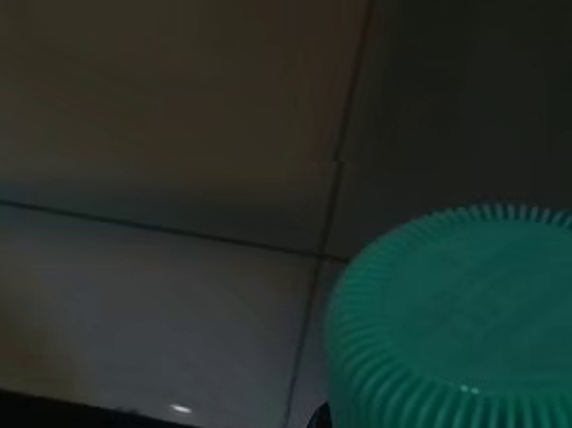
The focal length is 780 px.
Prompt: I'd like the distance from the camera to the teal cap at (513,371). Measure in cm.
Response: I'd estimate 5.9 cm.

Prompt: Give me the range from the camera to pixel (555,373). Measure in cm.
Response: 5.8 cm.

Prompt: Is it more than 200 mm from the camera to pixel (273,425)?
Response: Yes.

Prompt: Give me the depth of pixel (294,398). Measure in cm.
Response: The camera is 54.3 cm from pixel (294,398).

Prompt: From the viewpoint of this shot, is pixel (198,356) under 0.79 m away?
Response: Yes.

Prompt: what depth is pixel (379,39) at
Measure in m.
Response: That's 0.640 m.

